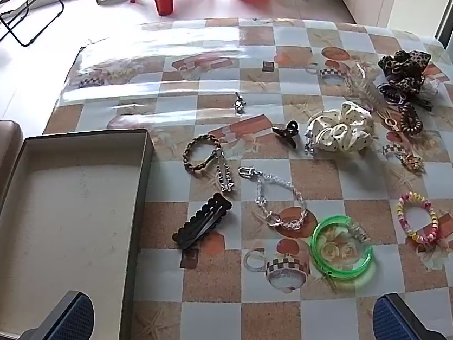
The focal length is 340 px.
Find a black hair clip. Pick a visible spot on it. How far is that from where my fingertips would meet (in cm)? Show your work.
Where the fingertips would meet: pixel (230, 285), depth ≈ 13.1 cm
Black hair clip: pixel (217, 205), depth ≈ 40.8 cm
Ahead = object depth - fingertip depth = 40.8 - 13.1 = 27.7 cm
Right of the fingertips ≈ -1.7 cm
Down from the fingertips ≈ -2.6 cm
Straight-line distance = sqrt(ahead^2 + right^2 + down^2) = sqrt(27.7^2 + (-1.7)^2 + (-2.6)^2) = 27.9 cm
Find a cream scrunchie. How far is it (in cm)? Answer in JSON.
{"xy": [343, 129], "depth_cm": 42.3}
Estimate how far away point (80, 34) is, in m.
1.602
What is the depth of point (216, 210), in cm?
40.7
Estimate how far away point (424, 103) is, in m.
0.493
